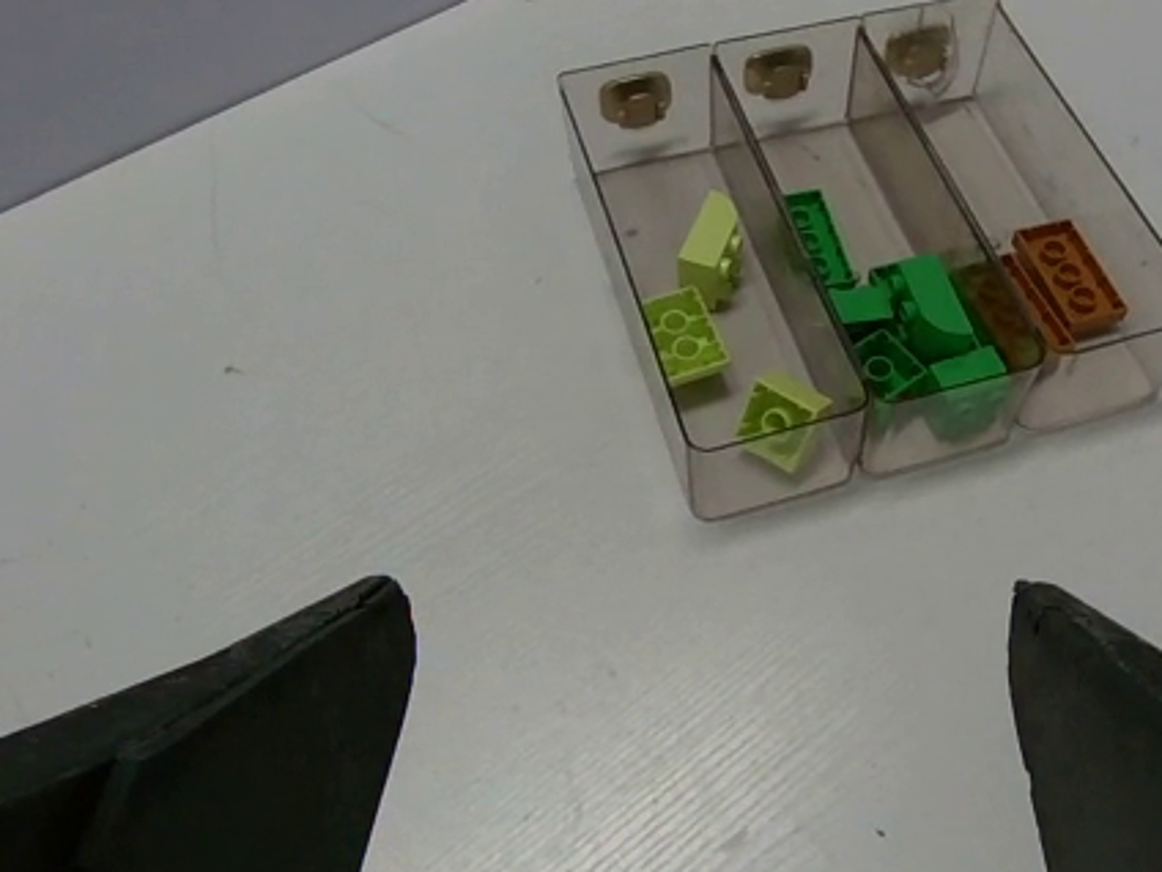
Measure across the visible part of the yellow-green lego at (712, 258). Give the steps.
True size: about 4.3 cm
Edge pixels: (697, 288), (737, 209)
Size in the image = sqrt((737 - 697)^2 + (288 - 209)^2) = 89 px
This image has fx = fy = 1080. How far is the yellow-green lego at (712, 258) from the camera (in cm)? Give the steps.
Depth = focal length * true size / size in the image = 1080 * 4.3 / 89 = 52.2 cm
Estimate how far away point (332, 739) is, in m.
0.123
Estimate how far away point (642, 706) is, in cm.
43.2
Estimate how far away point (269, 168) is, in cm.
57.7
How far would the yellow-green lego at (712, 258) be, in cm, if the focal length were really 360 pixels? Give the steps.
Depth = focal length * true size / size in the image = 360 * 4.3 / 89 = 17.4 cm
